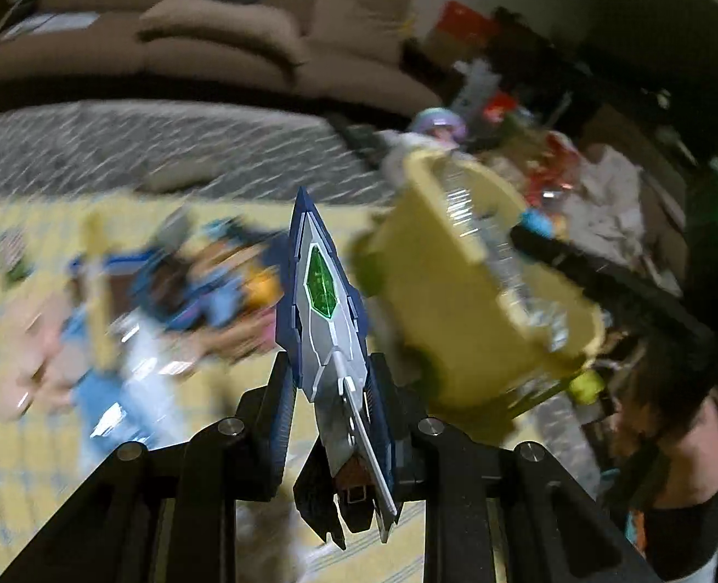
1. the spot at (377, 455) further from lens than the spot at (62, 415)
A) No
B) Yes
A)
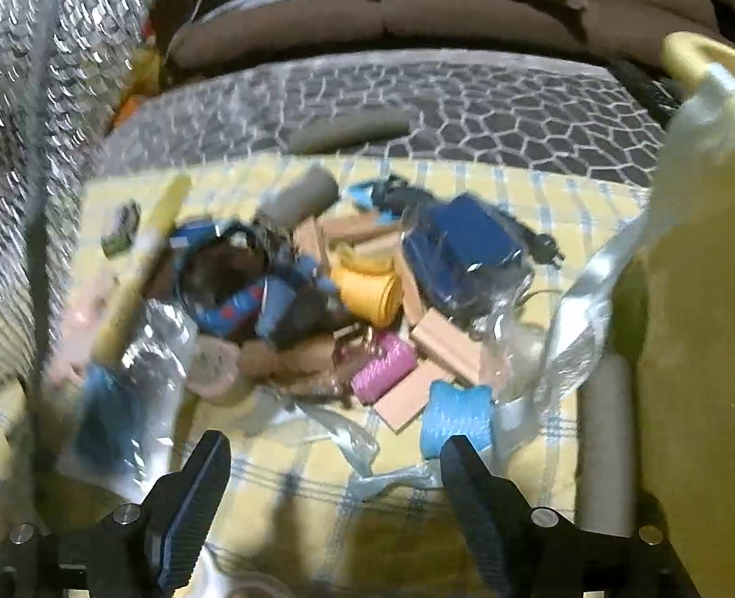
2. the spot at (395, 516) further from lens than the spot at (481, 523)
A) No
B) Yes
B)
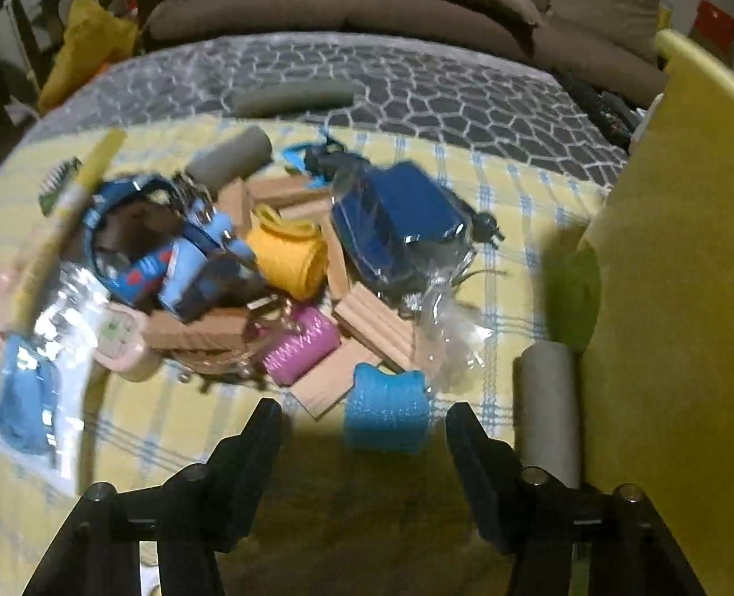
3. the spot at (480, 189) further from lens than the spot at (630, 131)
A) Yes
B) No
B)
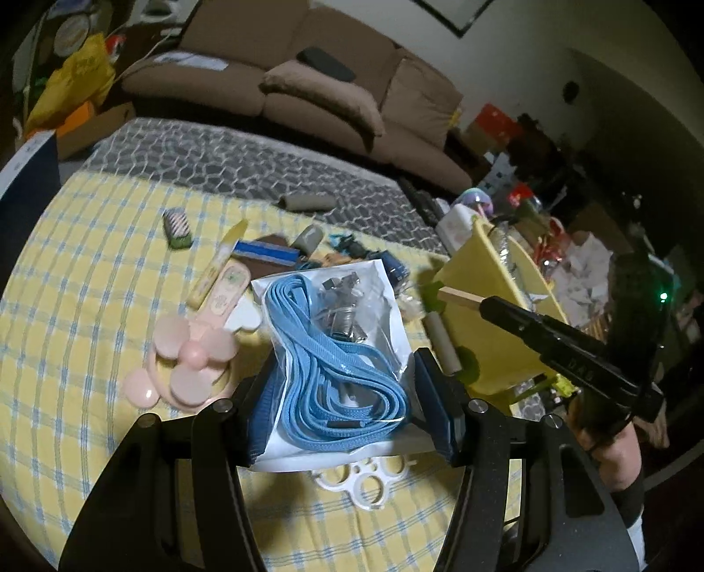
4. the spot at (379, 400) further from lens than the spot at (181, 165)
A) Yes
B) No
B)
